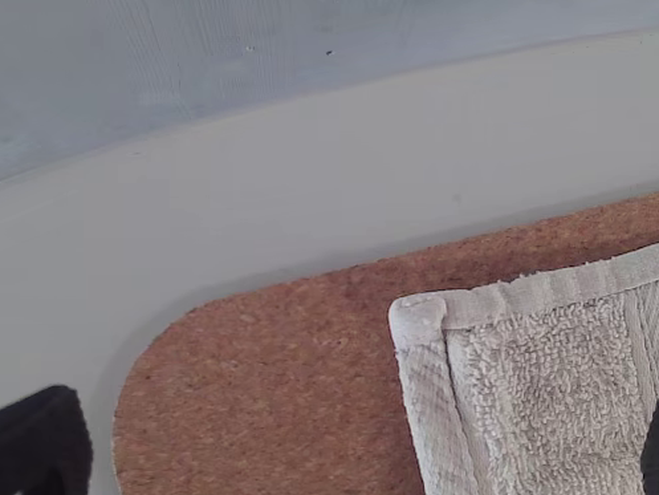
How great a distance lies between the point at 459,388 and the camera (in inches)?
6.85

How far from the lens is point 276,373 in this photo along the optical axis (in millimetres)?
174

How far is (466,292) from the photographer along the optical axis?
17.5cm

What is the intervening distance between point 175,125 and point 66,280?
50 millimetres

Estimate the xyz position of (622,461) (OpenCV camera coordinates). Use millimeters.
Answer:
(76, 56, 171)

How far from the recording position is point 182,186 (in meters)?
0.184

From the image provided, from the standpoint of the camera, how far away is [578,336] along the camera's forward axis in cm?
17.7

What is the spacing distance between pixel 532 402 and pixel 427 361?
29 mm

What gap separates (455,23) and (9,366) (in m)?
0.145

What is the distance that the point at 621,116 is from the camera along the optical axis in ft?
0.624

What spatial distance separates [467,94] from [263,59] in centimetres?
5.8

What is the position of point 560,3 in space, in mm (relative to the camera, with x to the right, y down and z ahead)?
(58, -63, 169)

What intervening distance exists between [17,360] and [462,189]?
0.411ft

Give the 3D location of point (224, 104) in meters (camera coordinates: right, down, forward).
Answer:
(-0.027, -0.036, 0.182)

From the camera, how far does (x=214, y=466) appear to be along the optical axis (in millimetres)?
170

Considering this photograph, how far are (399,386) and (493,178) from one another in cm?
5.9

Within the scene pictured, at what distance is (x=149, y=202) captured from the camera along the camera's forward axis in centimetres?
18.3

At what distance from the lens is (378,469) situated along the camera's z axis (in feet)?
0.561
